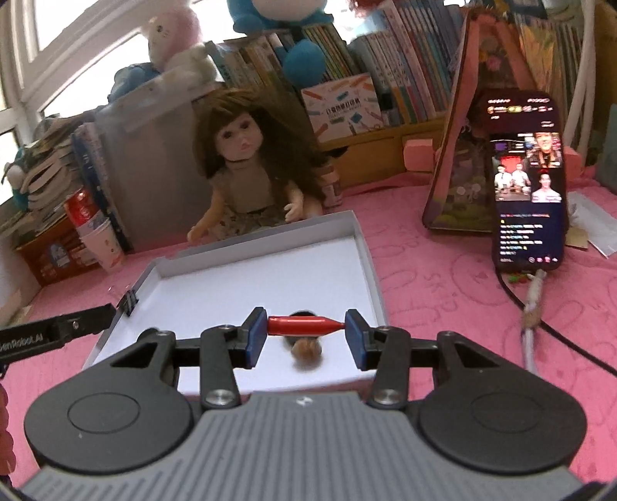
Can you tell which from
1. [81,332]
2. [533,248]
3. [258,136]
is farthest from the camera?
[258,136]

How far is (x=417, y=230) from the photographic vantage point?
33.5 cm

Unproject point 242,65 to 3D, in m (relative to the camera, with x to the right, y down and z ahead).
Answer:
(-0.114, -0.325, 0.436)

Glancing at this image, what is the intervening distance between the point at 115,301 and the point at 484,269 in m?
0.509

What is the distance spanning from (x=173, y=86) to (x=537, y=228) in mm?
565

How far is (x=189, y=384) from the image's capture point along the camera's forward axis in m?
0.224

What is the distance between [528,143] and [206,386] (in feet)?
0.929

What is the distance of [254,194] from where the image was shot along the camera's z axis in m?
0.411

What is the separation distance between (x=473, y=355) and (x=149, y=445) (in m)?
0.088

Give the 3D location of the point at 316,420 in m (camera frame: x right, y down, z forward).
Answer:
(0.002, 0.035, 0.050)

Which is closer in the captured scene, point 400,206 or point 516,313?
point 516,313

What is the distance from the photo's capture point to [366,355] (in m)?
0.092

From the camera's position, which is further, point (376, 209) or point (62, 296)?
point (62, 296)

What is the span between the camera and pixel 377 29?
1.232ft

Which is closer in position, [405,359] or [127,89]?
[405,359]

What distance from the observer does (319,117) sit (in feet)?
1.417

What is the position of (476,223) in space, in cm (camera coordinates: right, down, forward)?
(19.3, -2.6, 28.5)

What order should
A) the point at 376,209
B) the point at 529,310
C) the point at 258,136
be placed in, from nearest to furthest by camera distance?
the point at 529,310
the point at 258,136
the point at 376,209

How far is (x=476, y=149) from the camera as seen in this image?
243mm

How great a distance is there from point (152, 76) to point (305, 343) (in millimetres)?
580

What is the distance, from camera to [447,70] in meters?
0.401

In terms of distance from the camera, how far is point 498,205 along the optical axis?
0.220 meters

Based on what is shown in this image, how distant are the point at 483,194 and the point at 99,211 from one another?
626 millimetres
